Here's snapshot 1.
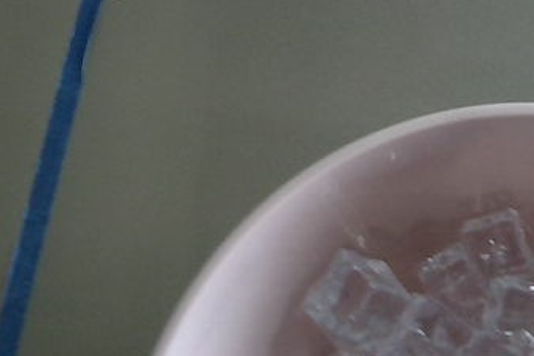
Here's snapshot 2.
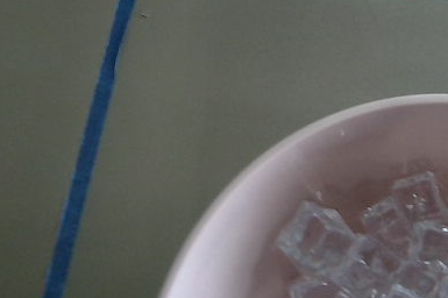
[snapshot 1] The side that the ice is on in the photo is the right.
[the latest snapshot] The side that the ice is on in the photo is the right.
